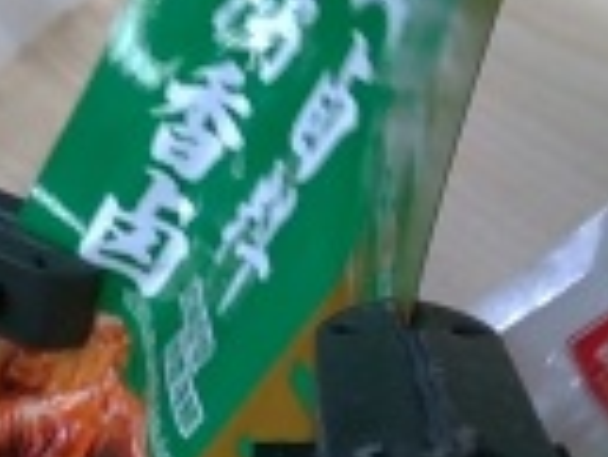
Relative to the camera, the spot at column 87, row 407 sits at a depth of 0.205 meters.
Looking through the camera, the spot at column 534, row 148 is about 0.289 meters away.
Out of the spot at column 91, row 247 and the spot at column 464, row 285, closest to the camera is the spot at column 91, row 247.
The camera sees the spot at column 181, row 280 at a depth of 0.188 meters.
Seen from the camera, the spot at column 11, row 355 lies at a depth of 0.225 meters.
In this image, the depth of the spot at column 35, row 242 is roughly 0.210 meters.
